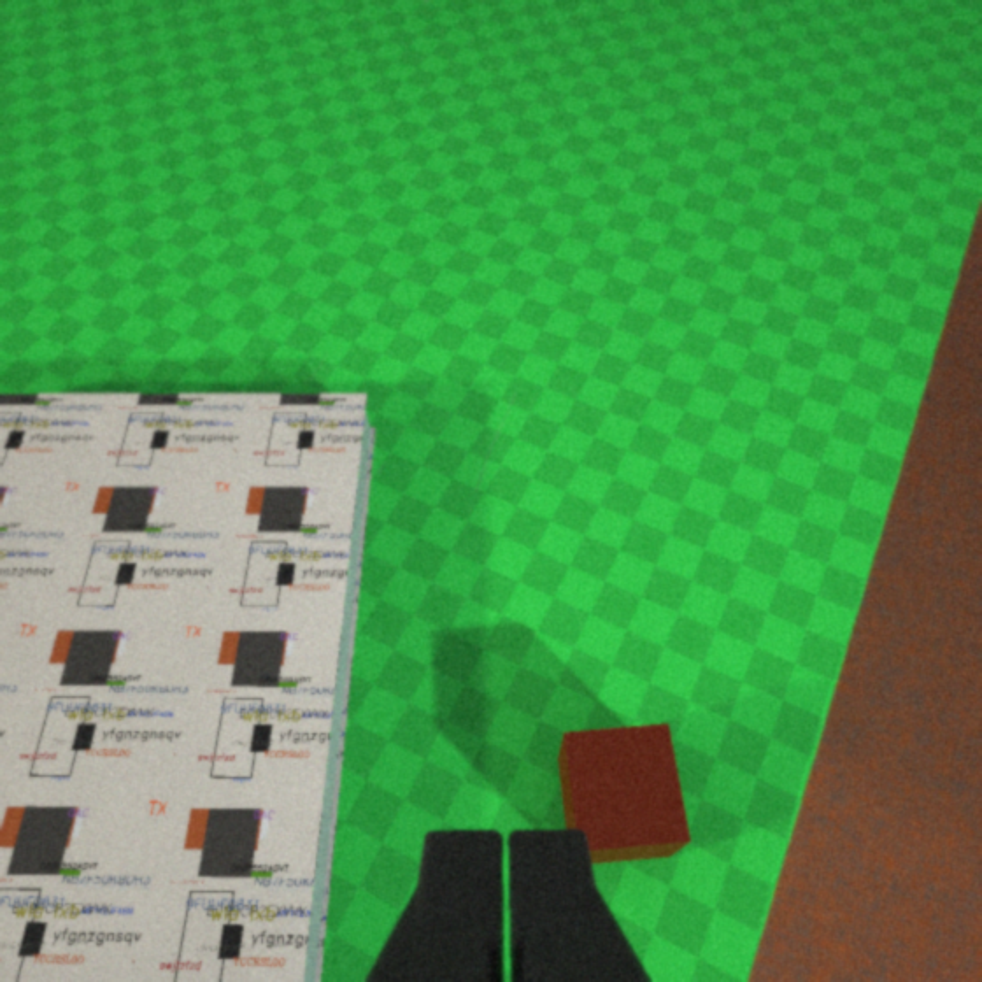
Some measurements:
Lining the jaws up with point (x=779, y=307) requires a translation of 13 cm to the right and 9 cm up.
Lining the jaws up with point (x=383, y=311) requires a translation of 5 cm to the left and 9 cm up.
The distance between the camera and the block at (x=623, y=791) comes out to 24 cm.
